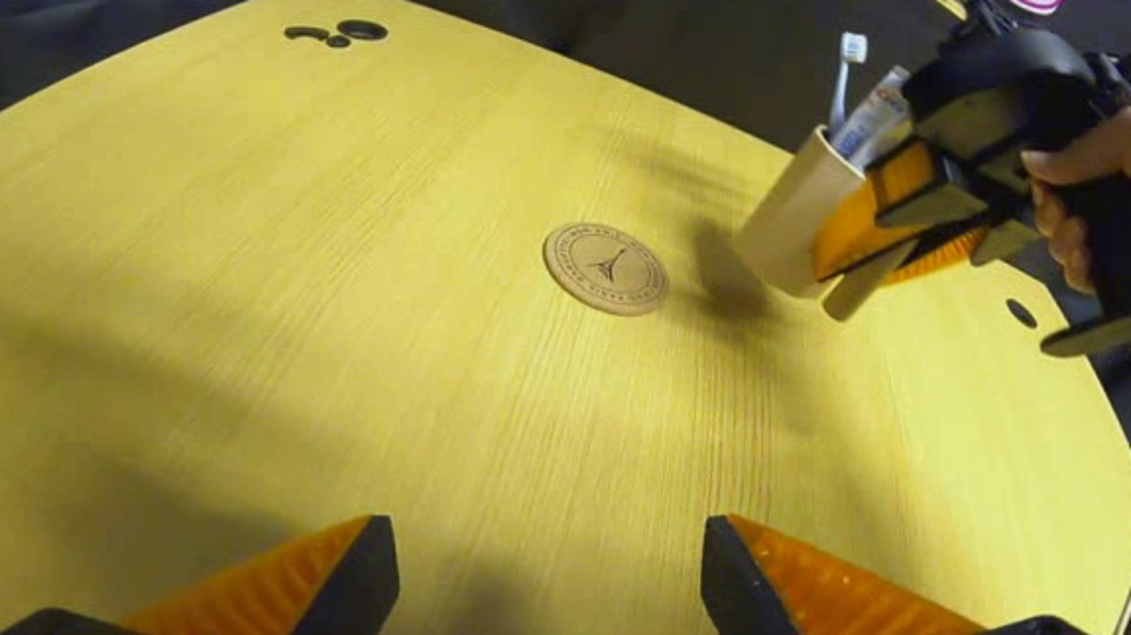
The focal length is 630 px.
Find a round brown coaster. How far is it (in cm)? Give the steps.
Pixel: (604, 268)
Edge pixels: (545, 238), (663, 297)
Apparent size = √((663 - 545)² + (297 - 238)²) = 132 px
True size ≈ 9.3 cm
Distance = focal length · true size / apparent size = 630 · 9.3 / 132 = 44.4 cm
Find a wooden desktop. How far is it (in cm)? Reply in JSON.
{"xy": [327, 356], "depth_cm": 29.0}
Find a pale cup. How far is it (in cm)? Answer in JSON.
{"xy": [789, 209], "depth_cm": 40.4}
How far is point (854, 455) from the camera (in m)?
0.36
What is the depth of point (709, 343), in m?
0.41
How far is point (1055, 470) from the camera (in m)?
0.39
